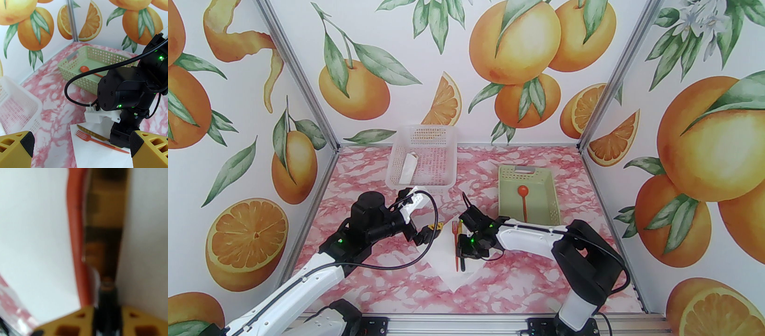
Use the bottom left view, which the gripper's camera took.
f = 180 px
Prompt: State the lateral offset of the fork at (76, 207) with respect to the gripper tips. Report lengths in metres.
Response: Probably 0.016 m left.

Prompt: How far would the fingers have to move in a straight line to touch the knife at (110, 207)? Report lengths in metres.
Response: About 0.061 m.

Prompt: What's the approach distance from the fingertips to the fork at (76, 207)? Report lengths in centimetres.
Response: Close to 1.5 cm.

